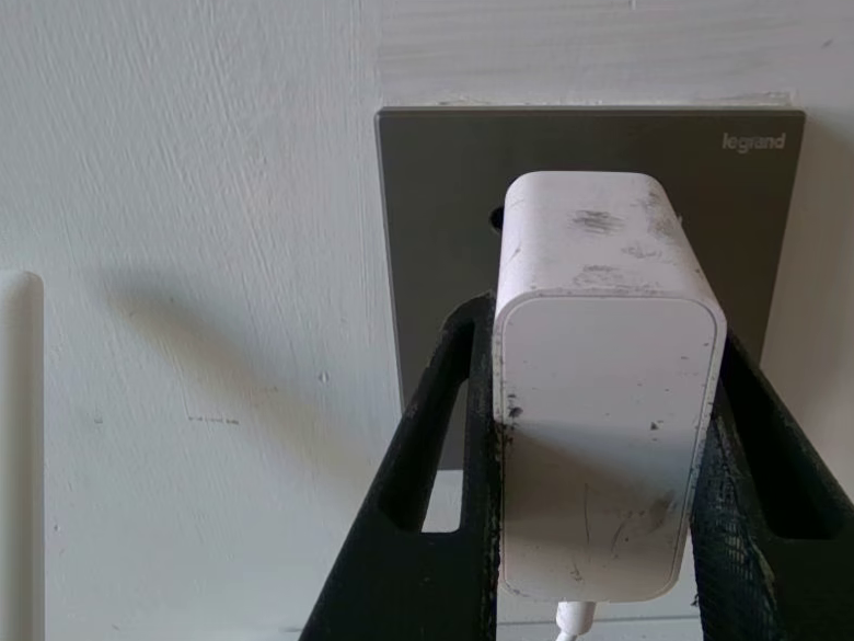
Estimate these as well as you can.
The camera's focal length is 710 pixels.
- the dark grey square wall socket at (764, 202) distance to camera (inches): 6
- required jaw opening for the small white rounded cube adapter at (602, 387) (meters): 0.03
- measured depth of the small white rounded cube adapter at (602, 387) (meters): 0.10
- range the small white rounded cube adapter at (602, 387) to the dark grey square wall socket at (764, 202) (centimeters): 8
